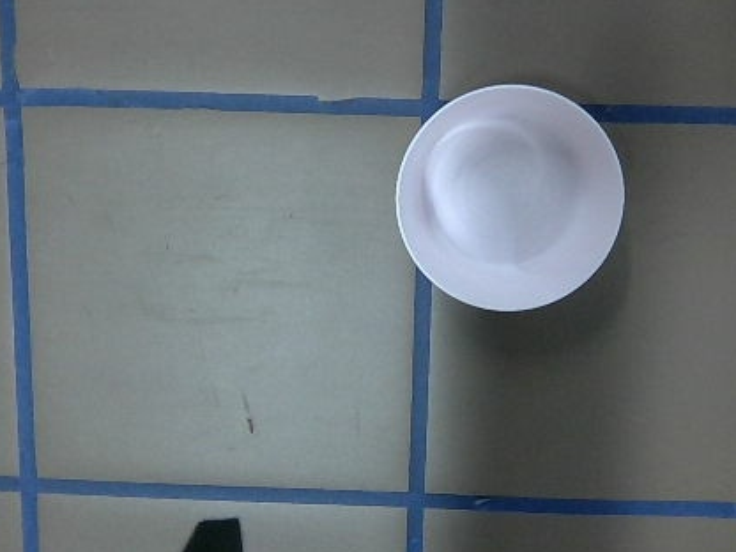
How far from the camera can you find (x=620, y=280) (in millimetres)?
470

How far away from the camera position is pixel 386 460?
505mm

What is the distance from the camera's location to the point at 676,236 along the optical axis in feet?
1.516

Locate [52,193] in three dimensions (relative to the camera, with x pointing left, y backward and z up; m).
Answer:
(0.183, -0.489, 0.048)

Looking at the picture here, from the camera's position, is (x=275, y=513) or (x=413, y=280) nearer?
(x=413, y=280)

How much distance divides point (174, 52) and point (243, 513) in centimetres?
28.0

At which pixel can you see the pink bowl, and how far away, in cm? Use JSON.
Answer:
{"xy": [508, 199], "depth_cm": 46.4}

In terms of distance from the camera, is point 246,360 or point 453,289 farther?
point 246,360

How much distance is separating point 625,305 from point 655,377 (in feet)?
0.158

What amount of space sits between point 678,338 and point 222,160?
28.6 centimetres

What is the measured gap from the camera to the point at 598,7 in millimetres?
441

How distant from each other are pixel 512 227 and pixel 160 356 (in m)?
0.223

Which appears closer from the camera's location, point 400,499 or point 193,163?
point 193,163

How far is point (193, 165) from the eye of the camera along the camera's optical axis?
0.478 m

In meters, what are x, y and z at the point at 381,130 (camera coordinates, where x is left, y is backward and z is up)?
(-0.008, -0.465, 0.083)

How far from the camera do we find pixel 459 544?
1.682ft

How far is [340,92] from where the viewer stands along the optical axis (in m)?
0.463

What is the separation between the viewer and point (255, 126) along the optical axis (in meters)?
0.471
